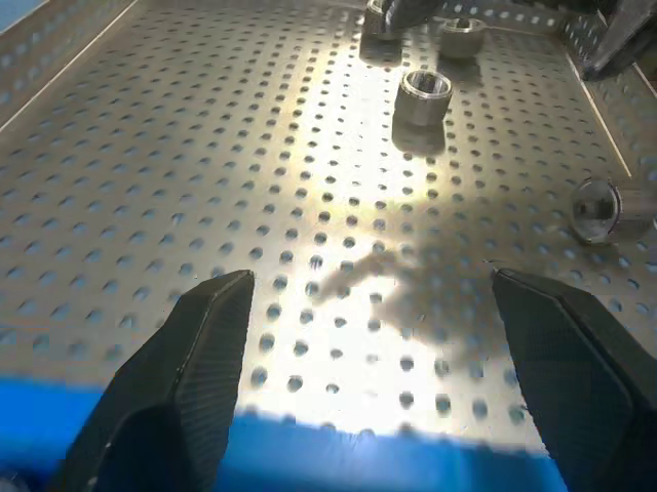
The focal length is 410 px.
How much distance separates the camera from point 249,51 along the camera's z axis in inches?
12.66

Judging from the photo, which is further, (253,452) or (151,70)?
(151,70)

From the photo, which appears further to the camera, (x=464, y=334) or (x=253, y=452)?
(x=464, y=334)

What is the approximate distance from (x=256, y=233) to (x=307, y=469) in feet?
0.435

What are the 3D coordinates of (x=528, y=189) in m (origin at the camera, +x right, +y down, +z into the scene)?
(0.122, -0.037, 0.249)

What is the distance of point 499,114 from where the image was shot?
29.5cm

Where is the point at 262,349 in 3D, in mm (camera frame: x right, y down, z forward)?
(-29, 43, 172)

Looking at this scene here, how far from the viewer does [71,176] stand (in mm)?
226

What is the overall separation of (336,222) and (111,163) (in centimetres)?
13.8

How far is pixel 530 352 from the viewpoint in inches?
3.29

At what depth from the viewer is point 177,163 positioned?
0.238m

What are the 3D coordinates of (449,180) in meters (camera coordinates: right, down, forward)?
(0.072, -0.042, 0.246)

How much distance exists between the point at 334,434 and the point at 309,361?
2.54 inches

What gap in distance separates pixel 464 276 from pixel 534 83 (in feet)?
0.723

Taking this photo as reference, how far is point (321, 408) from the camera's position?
6.20 inches

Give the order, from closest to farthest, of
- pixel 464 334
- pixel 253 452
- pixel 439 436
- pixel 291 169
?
1. pixel 253 452
2. pixel 439 436
3. pixel 464 334
4. pixel 291 169

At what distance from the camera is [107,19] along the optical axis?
33.1cm

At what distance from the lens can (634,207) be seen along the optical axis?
0.686 ft

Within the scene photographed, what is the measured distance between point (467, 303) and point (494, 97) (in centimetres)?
19.4

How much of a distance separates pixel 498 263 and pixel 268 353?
0.125 metres

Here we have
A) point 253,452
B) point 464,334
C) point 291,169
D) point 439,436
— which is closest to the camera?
point 253,452

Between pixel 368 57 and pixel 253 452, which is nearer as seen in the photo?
pixel 253 452

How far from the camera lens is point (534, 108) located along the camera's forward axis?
0.306 m
